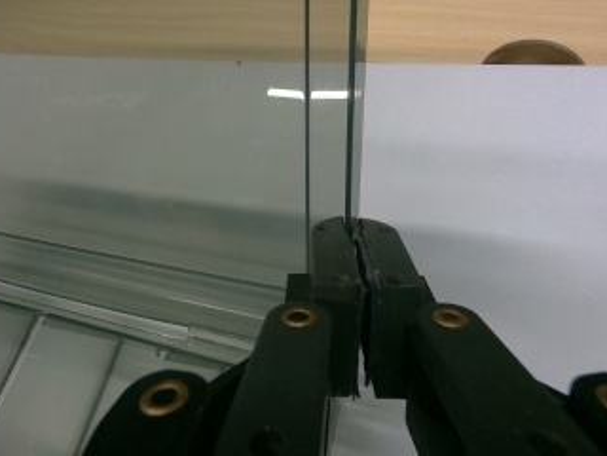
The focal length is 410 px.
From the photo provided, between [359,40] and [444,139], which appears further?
[359,40]

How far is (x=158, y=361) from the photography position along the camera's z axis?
0.543 ft

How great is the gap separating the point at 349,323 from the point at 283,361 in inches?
0.83

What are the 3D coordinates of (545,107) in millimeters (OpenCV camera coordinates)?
(100, -50, 166)

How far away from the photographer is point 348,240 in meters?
0.10

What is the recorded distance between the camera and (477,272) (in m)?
0.15

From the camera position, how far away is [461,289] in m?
0.15

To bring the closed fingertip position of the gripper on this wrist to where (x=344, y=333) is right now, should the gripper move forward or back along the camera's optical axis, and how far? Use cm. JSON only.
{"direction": "back", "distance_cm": 3.4}

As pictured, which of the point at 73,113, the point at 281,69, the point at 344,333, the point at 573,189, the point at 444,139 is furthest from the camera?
the point at 73,113

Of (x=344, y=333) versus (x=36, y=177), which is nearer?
(x=344, y=333)

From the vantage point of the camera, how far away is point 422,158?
17.2 centimetres

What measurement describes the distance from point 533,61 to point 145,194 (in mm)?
208

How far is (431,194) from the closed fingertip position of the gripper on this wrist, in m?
0.07

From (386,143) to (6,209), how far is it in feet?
0.66

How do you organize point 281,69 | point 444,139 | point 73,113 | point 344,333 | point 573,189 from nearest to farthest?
point 344,333 → point 573,189 → point 444,139 → point 281,69 → point 73,113

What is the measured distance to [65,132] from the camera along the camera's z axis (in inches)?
9.28

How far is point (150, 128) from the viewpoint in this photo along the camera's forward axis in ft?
0.72

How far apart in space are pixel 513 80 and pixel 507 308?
9.9cm

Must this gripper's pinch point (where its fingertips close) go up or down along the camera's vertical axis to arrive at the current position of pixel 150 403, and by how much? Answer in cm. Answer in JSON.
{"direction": "down", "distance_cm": 1.8}

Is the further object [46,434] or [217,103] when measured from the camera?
[217,103]

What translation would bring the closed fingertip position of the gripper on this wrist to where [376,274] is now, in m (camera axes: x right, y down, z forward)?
(0.002, 0.003, -0.032)

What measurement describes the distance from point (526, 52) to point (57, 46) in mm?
318

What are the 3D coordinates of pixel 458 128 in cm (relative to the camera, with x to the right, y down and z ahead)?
(6.6, -4.2, 17.3)

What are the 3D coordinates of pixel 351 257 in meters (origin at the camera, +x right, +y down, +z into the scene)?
(0.010, 0.006, 0.088)

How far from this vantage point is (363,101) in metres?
0.19

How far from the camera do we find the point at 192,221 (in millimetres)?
194

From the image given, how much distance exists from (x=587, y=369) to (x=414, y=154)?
99 mm
